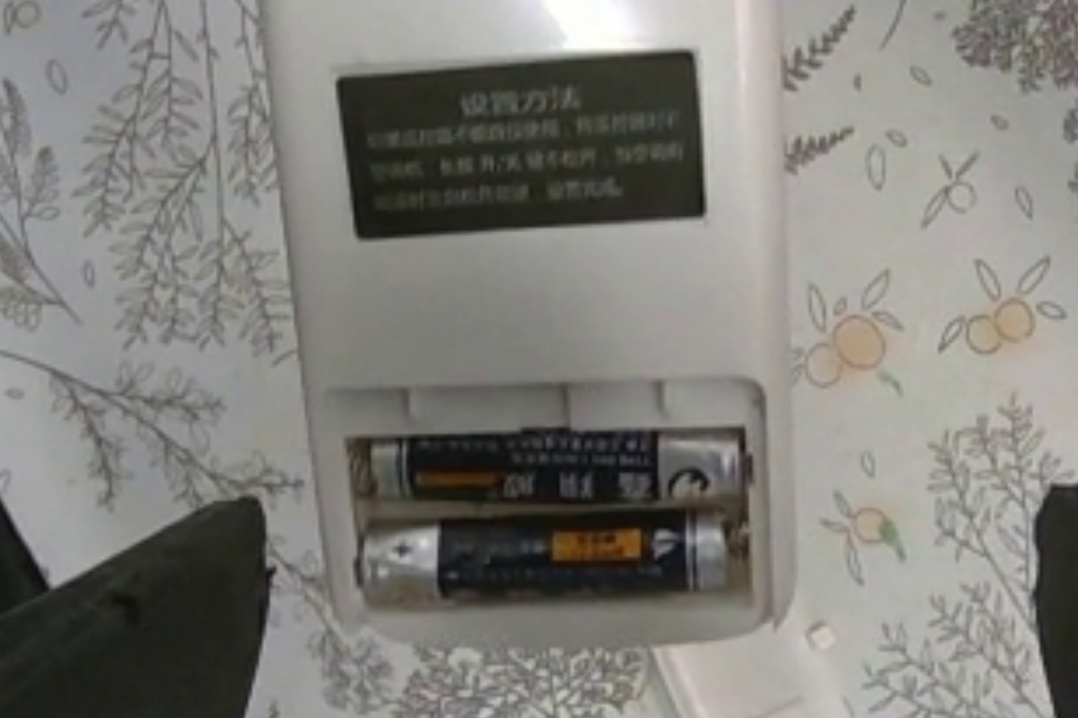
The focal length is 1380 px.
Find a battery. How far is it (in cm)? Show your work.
Position in the image: (628, 551)
Endpoints: (361, 564), (732, 549)
Size in pixels = √((732 − 361)² + (564 − 549)²) = 371 px
True size ≈ 4.2 cm
Depth = focal length × true size ÷ size in pixels = 1380 × 4.2 ÷ 371 = 15.6 cm
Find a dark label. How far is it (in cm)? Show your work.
Position in the image: (547, 145)
Endpoints: (349, 157), (698, 134)
Size in pixels = √((698 − 349)² + (157 − 134)²) = 350 px
True size ≈ 3.6 cm
Depth = focal length × true size ÷ size in pixels = 1380 × 3.6 ÷ 350 = 14.2 cm
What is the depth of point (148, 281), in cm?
32.4
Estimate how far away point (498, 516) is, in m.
0.155
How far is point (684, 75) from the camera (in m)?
0.137
